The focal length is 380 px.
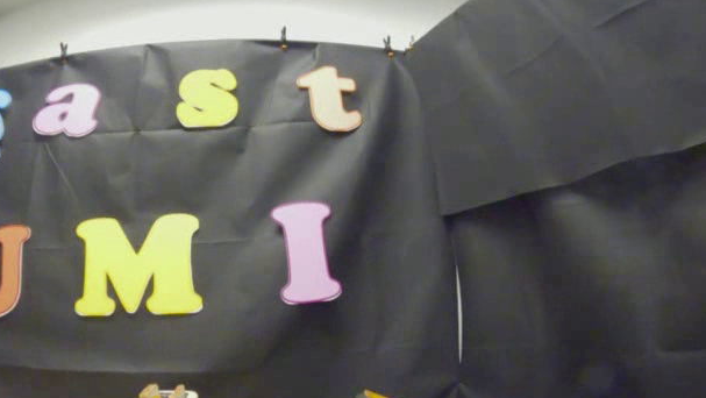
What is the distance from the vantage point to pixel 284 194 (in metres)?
1.086

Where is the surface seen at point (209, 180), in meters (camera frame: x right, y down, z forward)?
(-0.418, -0.068, 1.055)

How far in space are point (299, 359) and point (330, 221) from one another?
0.443 metres

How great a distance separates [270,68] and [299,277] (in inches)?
34.36

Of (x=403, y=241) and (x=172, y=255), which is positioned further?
(x=403, y=241)

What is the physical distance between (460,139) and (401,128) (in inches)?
8.77

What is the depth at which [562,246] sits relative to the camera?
2.633ft

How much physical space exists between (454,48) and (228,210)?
98.8cm

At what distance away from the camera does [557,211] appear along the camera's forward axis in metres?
0.826

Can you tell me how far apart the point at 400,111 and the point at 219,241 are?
805 millimetres

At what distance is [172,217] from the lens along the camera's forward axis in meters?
0.977

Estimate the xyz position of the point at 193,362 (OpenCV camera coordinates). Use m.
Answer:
(-0.401, 0.482, 0.825)

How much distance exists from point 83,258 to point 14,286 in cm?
24.4

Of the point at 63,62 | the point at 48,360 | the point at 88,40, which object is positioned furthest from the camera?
the point at 88,40

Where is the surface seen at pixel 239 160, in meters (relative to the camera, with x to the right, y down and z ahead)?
(-0.342, -0.141, 1.111)

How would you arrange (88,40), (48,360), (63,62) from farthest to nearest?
(88,40), (63,62), (48,360)

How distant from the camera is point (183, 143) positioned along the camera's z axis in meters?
1.071

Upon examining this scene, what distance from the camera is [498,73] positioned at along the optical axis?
1.026m

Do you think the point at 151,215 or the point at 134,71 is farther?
the point at 134,71

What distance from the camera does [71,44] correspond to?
117.8 cm

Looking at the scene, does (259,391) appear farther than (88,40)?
No

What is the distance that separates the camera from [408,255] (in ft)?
3.582

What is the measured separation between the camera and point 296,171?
44.48 inches
